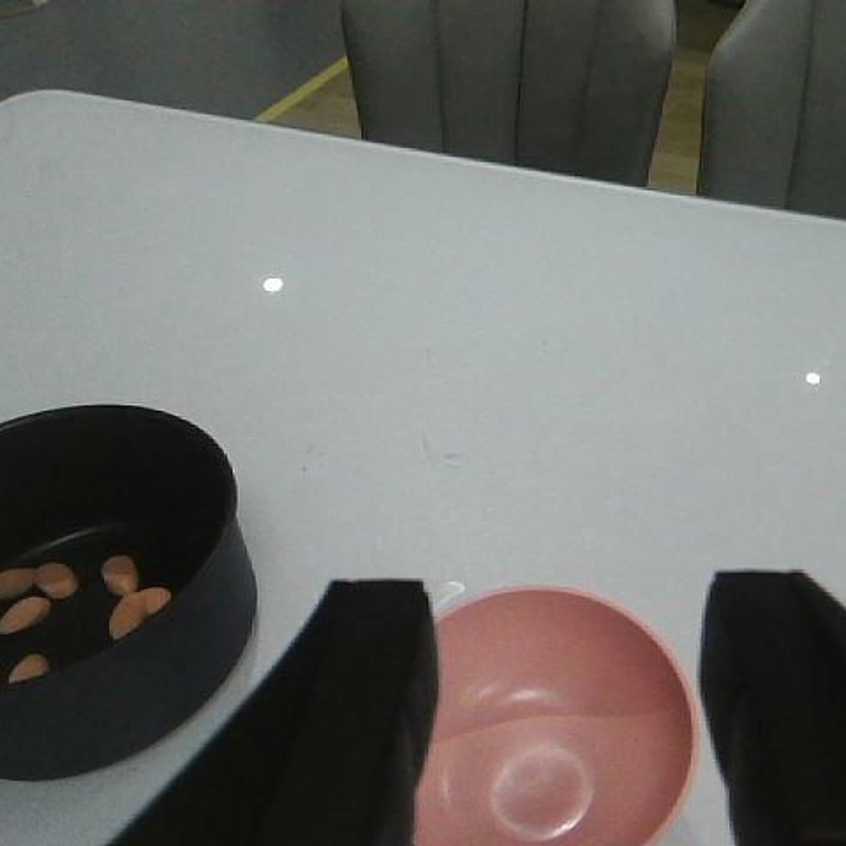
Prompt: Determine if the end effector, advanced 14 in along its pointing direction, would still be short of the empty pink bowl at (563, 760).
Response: No.

